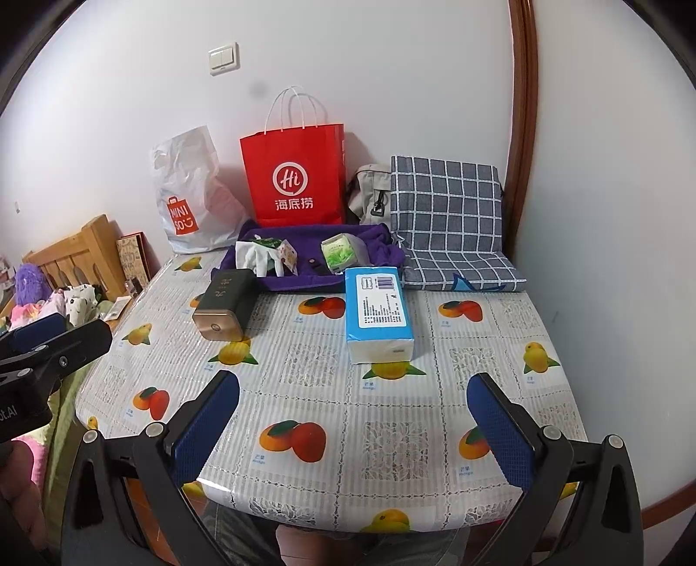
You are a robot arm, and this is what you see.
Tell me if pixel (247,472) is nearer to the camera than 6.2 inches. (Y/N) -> N.
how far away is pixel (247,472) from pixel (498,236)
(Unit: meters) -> 0.660 meters.
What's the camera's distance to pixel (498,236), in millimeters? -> 556 millimeters.
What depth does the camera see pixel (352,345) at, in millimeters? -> 347 millimeters.
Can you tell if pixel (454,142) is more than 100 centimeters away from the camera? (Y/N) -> N.
